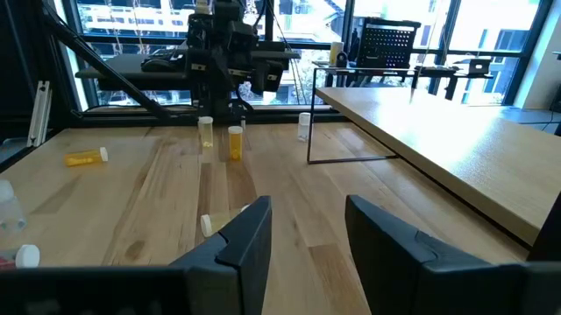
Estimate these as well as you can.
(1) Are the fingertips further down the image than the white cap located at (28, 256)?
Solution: no
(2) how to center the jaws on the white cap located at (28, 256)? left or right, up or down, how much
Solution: 0.270 metres to the left, 0.136 metres down
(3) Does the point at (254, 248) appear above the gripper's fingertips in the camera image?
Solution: no
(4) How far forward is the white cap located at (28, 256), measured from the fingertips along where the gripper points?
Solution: approx. 0.133 metres
